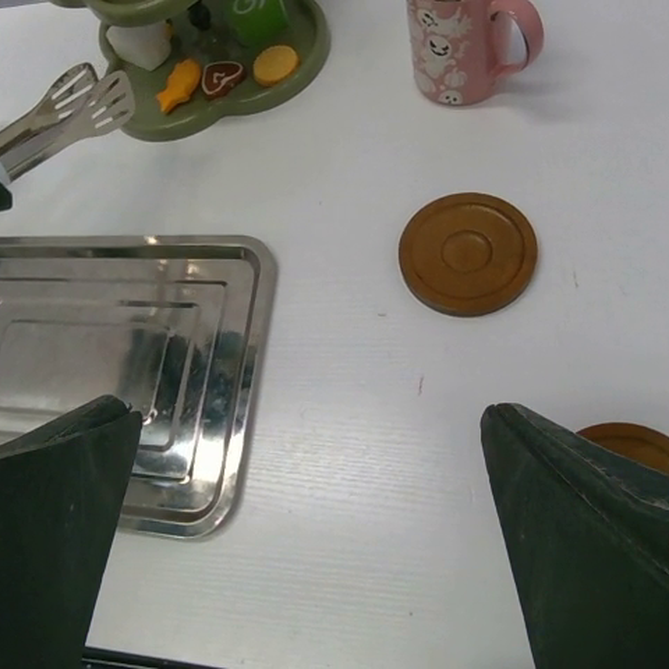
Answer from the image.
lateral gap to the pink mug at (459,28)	Right by 11.2 cm.
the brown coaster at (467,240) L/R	Right.
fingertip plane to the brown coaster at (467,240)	29.0 cm.
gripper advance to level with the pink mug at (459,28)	40.1 cm.
